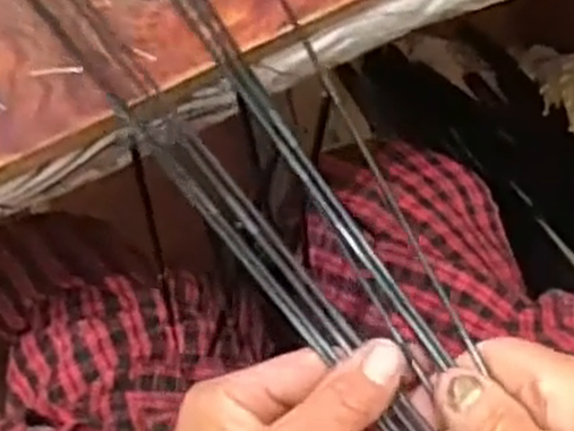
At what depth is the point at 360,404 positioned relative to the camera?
0.32 metres

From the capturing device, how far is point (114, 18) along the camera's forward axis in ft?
1.40

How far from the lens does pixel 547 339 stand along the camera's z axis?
524mm

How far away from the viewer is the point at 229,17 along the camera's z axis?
41.6cm

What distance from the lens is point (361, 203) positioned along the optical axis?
0.61m

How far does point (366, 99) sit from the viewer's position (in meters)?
1.29

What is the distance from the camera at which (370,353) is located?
1.088 feet

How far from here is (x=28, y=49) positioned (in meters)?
0.42
